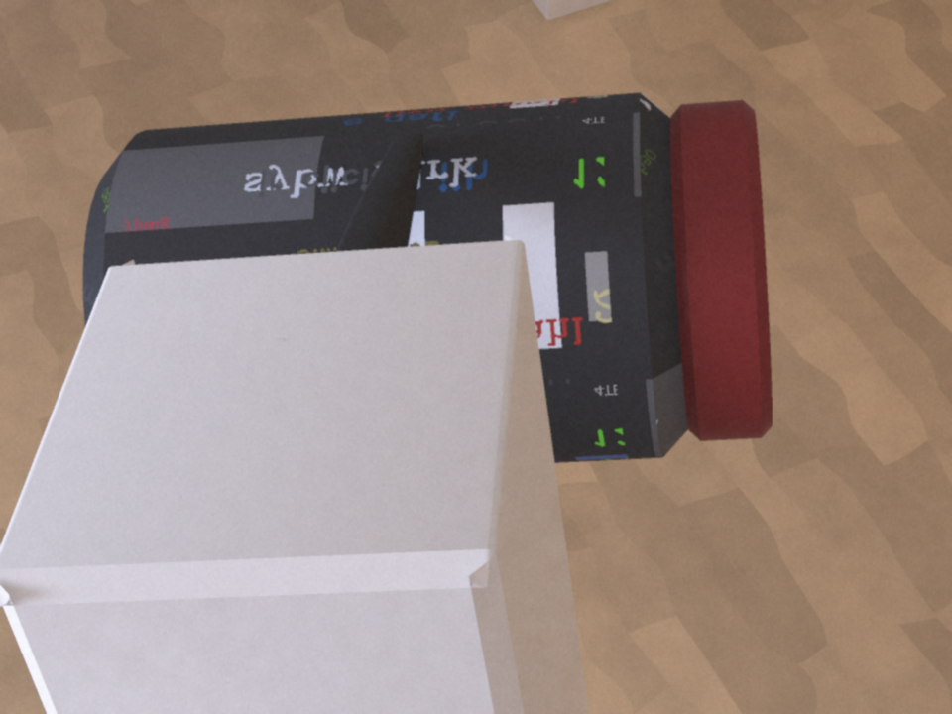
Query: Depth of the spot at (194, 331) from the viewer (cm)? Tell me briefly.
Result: Roughly 23 centimeters from the viewpoint.
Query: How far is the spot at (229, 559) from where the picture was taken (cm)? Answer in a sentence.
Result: I'd say 19 centimeters.
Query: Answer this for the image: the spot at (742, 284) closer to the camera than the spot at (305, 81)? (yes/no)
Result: Yes.
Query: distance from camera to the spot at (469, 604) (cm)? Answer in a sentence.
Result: I'd say 19 centimeters.
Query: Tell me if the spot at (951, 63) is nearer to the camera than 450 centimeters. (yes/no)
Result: Yes.
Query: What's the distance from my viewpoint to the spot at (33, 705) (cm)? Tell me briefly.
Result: Approximately 160 centimeters.
